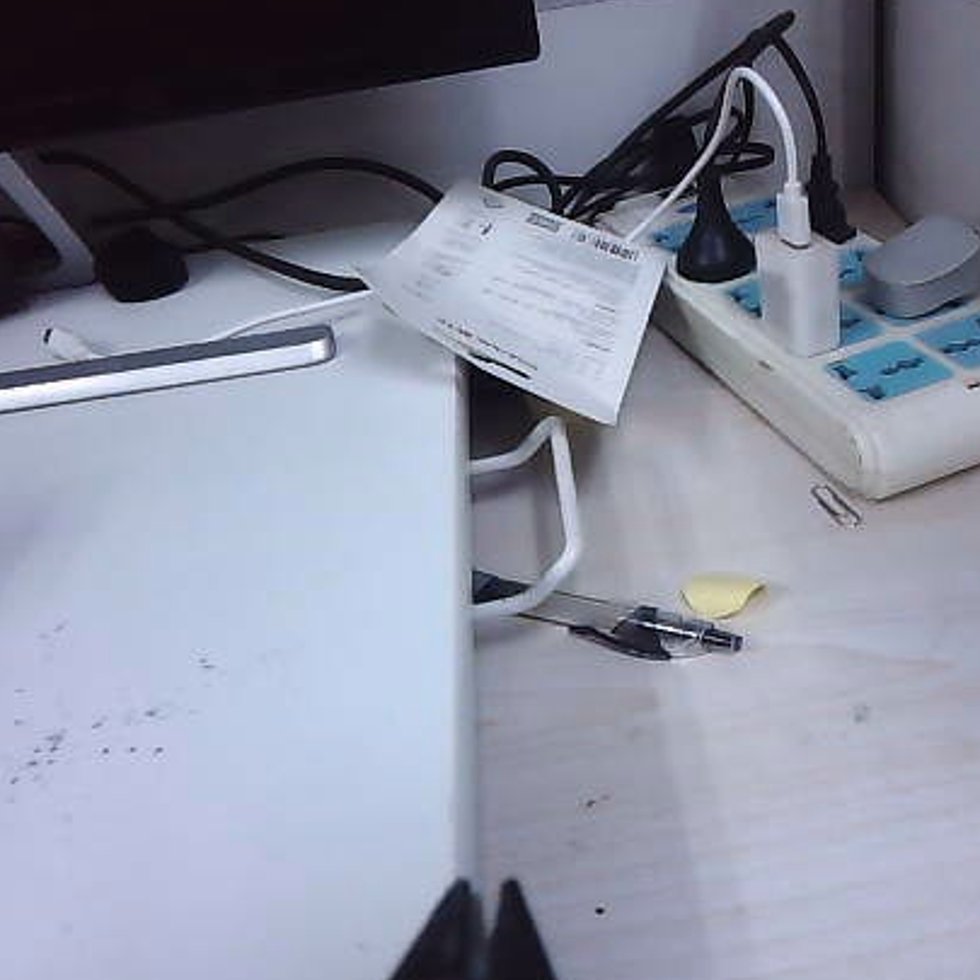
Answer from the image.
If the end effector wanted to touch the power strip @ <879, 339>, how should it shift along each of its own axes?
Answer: right 114 millimeters, down 98 millimeters, forward 331 millimeters
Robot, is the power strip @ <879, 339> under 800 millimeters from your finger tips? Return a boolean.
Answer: true
